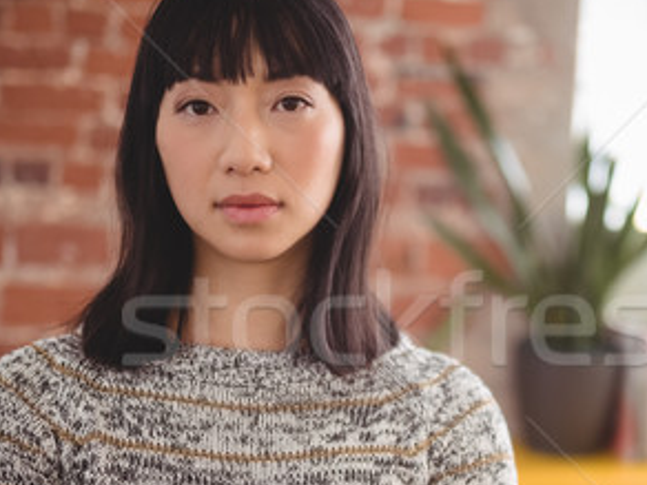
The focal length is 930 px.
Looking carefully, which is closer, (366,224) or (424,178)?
(366,224)

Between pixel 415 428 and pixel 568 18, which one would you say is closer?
pixel 415 428

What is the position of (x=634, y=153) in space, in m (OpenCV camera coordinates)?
(0.87, -0.25, 2.54)

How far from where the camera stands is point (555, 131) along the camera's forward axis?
7.81 ft

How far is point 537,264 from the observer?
2186 millimetres

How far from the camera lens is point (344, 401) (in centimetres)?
107

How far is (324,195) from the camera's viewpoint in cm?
108

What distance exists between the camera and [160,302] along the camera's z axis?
3.72 ft

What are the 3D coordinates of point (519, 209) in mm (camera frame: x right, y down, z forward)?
(468, -80, 2193)

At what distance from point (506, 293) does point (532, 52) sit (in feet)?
2.10

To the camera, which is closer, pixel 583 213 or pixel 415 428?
pixel 415 428

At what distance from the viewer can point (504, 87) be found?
7.72 feet

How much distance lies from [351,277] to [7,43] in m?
1.39

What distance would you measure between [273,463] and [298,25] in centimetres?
48

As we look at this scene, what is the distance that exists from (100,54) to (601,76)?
1.29 m

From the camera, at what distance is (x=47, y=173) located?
2.25m

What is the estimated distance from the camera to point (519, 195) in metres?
2.25

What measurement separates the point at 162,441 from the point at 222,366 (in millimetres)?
118

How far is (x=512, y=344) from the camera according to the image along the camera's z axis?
2324mm

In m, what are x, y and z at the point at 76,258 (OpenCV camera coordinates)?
(-0.57, 0.04, 2.25)

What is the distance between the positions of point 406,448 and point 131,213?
1.41 ft
